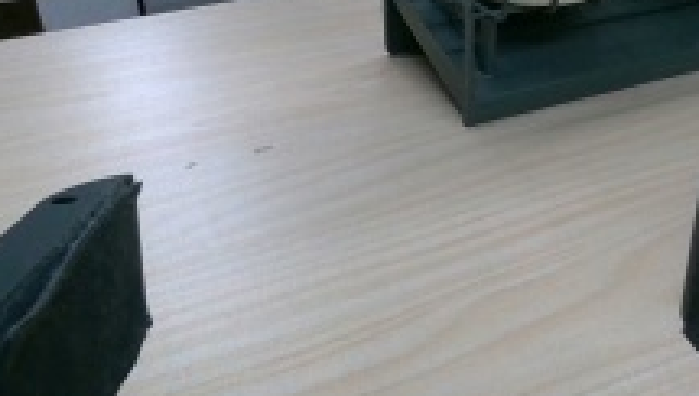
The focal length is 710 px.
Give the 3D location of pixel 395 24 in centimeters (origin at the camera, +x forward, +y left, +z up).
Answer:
(39.5, -2.6, 9.9)

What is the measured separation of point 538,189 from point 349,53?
166 mm

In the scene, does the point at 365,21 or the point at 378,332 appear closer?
the point at 378,332

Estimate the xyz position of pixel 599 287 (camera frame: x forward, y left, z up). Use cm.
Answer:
(24.3, -8.6, -3.1)

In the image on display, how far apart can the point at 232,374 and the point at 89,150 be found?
16.6 centimetres

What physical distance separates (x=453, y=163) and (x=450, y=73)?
0.054m

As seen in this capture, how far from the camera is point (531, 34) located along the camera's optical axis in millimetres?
357

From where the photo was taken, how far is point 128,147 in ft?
1.101

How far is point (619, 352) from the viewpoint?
218 mm

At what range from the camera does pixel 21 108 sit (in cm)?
37.7

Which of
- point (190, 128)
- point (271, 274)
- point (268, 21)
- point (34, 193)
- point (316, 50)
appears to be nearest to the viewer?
point (271, 274)

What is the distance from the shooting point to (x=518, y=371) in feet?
0.700

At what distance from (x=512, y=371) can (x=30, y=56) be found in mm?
359

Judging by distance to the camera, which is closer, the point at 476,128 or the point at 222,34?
the point at 476,128

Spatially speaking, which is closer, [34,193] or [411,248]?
[411,248]

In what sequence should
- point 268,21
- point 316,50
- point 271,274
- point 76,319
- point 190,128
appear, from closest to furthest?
1. point 76,319
2. point 271,274
3. point 190,128
4. point 316,50
5. point 268,21

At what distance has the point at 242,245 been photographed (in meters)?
0.271

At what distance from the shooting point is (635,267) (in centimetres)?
25.1

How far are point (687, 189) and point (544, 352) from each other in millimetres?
117

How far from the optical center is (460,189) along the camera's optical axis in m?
0.294

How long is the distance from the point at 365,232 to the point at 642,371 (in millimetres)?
109

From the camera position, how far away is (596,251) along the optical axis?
0.847 ft

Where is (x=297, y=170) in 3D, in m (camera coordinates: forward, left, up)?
(0.312, 0.023, 0.012)
